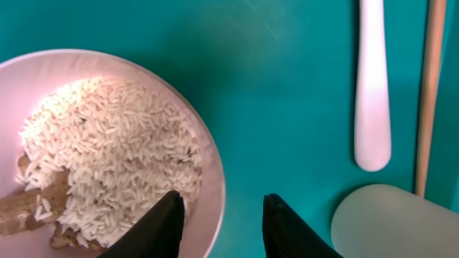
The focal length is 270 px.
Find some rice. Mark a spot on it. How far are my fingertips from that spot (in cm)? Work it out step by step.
Where the fingertips would meet: pixel (221, 205), depth ≈ 9.5 cm
Rice: pixel (105, 130), depth ≈ 14.3 cm
Ahead = object depth - fingertip depth = 14.3 - 9.5 = 4.8 cm
Right of the fingertips ≈ -6.2 cm
Down from the fingertips ≈ -2.3 cm
Total distance = sqrt(ahead^2 + right^2 + down^2) = sqrt(4.8^2 + (-6.2)^2 + (-2.3)^2) = 8.2 cm
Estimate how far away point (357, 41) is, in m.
0.158
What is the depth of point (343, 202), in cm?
17.2
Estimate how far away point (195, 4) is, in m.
0.151
